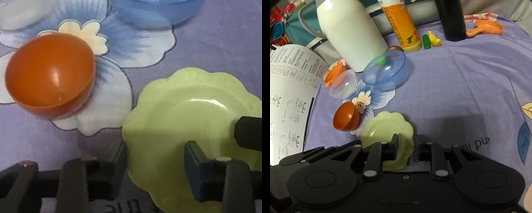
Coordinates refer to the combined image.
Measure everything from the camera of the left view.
### I want to know how far the pale green scalloped plate at pixel (x=189, y=123) is from the red-orange bowl at pixel (x=50, y=78). I need it in metres. Just the number.
0.110

### Range to the pale green scalloped plate at pixel (x=189, y=123)? I need it in metres. Just the number.
0.168

### Tell me if the red-orange bowl at pixel (x=50, y=78) is nearer to the camera than 0.5 m. (Y/N)
Y.

### Who's farther from the camera here, the spot at (x=140, y=153) or the spot at (x=86, y=26)?
spot at (x=86, y=26)

